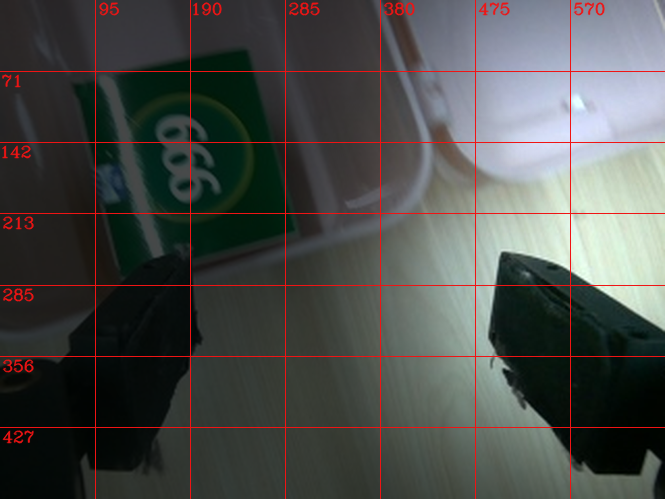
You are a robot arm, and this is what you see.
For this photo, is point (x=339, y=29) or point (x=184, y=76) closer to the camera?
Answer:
point (x=184, y=76)
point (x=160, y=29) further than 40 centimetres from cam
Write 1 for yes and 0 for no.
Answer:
0
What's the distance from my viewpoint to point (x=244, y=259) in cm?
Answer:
18 centimetres
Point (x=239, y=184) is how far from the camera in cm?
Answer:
18 centimetres
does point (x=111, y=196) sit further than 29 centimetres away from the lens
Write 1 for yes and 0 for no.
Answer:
0
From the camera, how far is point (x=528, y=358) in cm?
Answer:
9 centimetres
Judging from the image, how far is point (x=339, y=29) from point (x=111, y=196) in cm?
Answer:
18 centimetres
